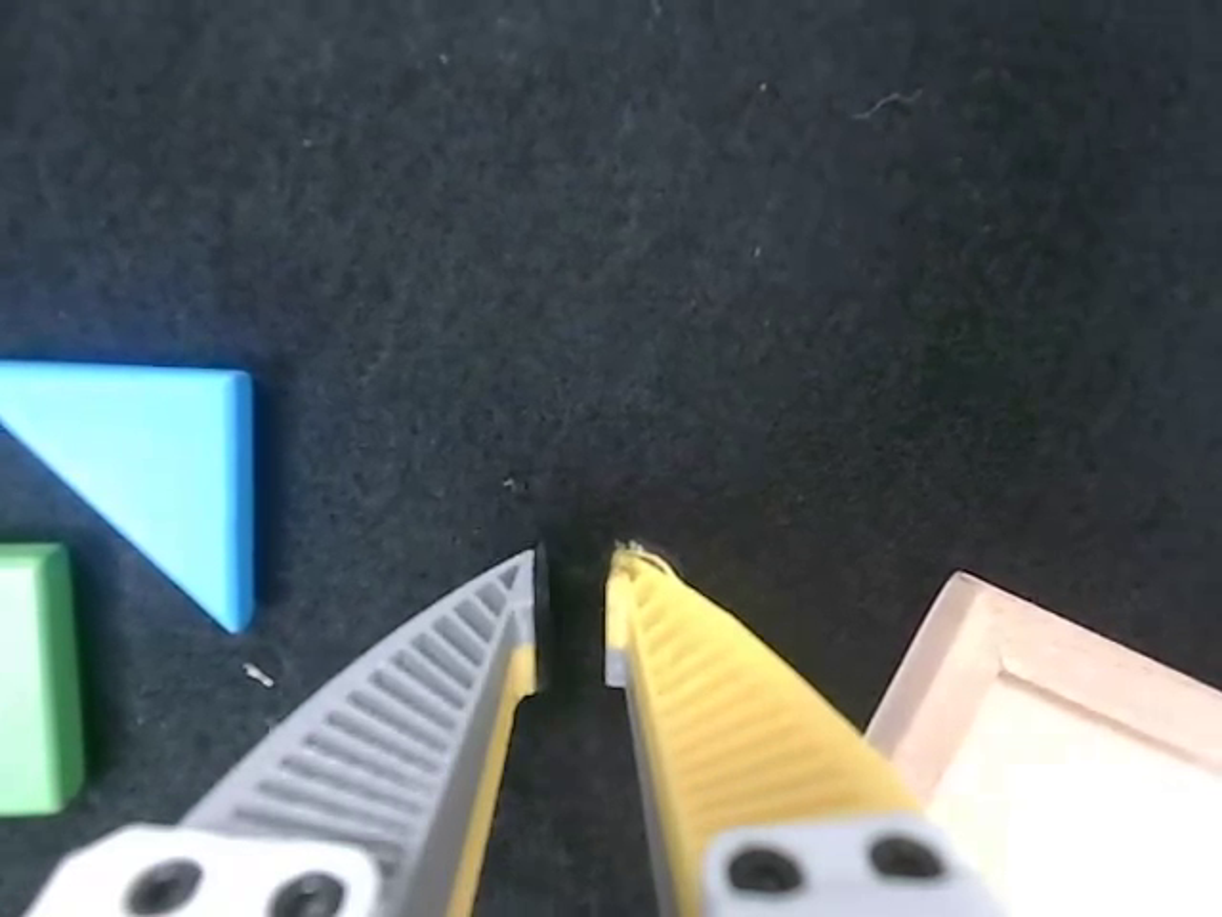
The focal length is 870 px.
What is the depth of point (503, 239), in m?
0.118
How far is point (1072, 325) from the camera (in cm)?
12.8
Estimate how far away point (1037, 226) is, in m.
0.125
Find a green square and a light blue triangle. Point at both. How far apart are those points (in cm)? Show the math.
Green square: at (35, 679), depth ≈ 11.2 cm
Light blue triangle: at (153, 459), depth ≈ 11.0 cm
Gap in the image plane ≈ 3.3 cm
Depth gap = 11.2 - 11.0 = 0.2 cm
Distance = sqrt(gap in the image plane^2 + depth gap^2) = sqrt(3.3^2 + 0.2^2) = 3.3 cm
